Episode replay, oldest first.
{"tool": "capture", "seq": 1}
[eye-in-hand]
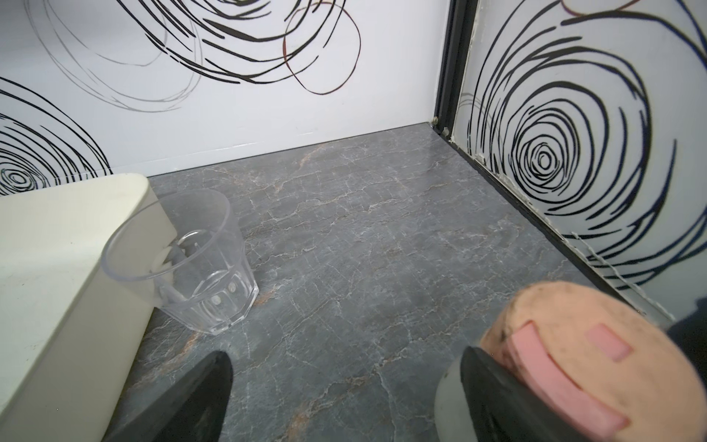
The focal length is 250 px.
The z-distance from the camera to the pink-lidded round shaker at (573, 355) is 74 mm.
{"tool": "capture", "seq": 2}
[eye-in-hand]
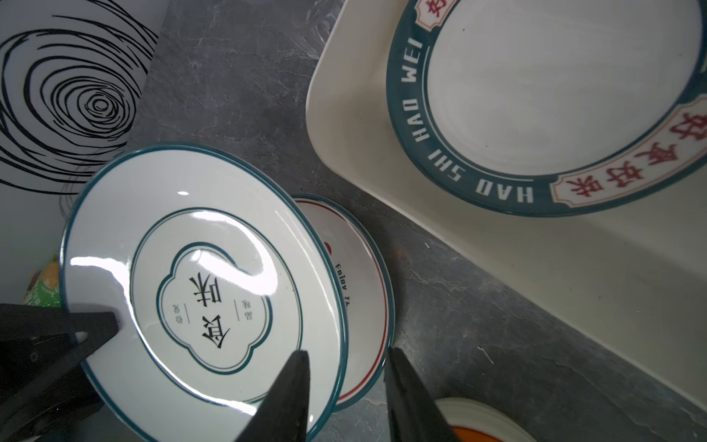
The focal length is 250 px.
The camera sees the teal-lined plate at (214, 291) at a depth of 164 mm.
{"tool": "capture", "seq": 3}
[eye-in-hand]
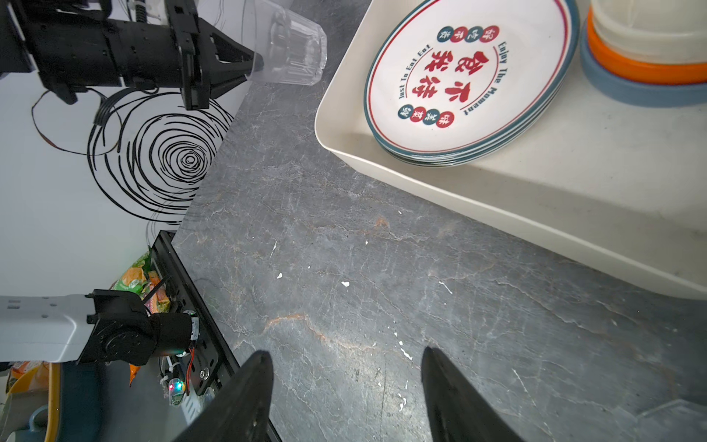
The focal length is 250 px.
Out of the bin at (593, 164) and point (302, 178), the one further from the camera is point (302, 178).
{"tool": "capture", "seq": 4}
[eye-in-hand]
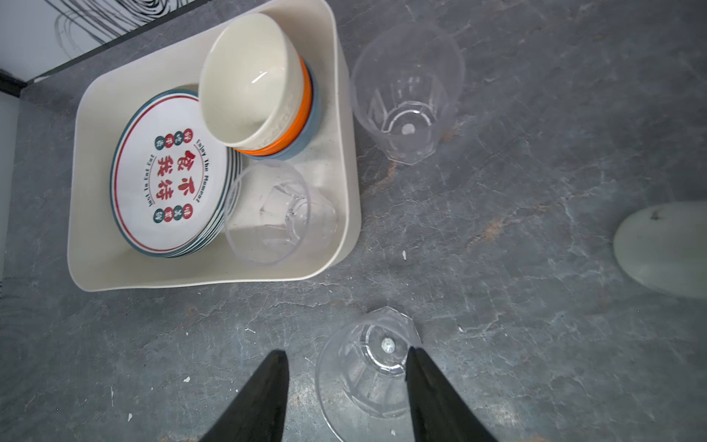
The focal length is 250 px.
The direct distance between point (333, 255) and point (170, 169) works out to 268 mm.
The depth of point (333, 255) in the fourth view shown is 215 mm.
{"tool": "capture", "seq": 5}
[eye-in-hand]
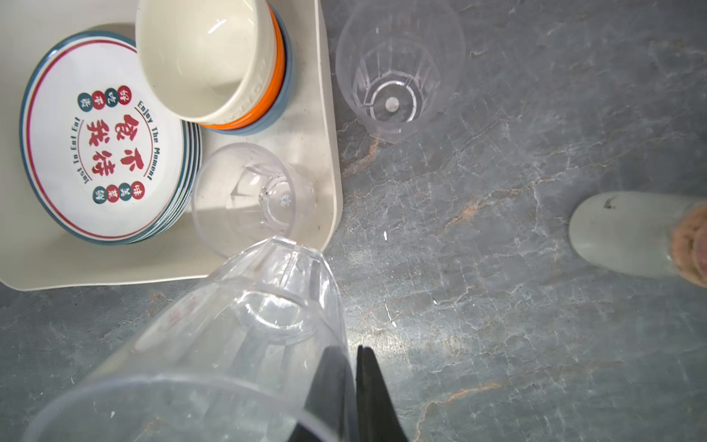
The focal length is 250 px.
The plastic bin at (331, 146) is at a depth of 190 mm.
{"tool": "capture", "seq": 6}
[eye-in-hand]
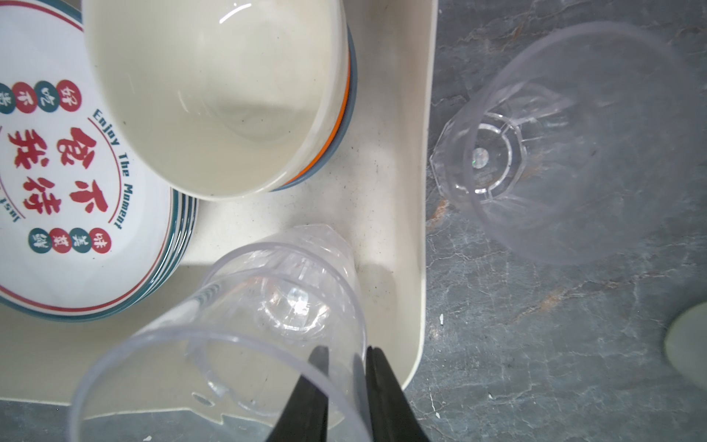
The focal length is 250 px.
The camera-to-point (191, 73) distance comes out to 134 mm.
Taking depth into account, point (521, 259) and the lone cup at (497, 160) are 75 mm apart.
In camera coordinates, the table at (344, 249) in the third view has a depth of 319 mm.
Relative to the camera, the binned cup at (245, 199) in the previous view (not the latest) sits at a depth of 260 mm.
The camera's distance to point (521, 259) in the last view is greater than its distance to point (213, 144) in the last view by 57 mm.
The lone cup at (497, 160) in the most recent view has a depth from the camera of 180 mm.
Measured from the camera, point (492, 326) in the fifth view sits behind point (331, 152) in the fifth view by 64 mm.
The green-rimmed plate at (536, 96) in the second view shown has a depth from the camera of 168 mm.
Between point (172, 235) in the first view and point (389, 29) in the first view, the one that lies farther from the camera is point (389, 29) in the first view.
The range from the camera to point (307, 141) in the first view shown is 473 mm.
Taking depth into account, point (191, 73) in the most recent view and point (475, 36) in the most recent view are 180 mm apart.
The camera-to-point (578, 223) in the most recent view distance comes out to 184 mm.
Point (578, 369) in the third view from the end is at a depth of 205 mm.
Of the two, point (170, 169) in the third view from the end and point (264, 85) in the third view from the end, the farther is point (170, 169) in the third view from the end.
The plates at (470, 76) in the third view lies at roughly 257 mm from the camera.
